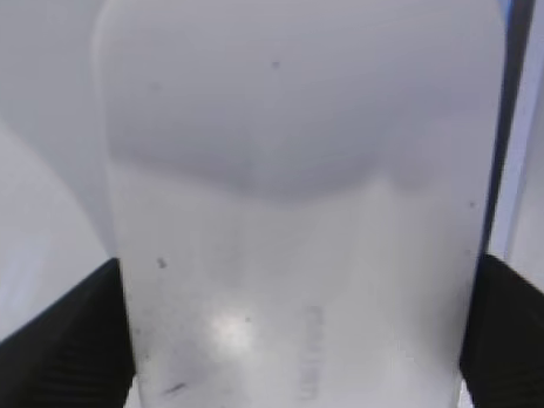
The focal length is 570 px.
Of the eraser at <296, 147> and pixel <63, 188>, the one in front from the camera's view is the eraser at <296, 147>.
The z-distance from the camera to pixel <192, 95> is eighty-nine millimetres.
The direct distance between pixel <63, 188> and the eraser at <296, 147> works out to sixty-three millimetres.
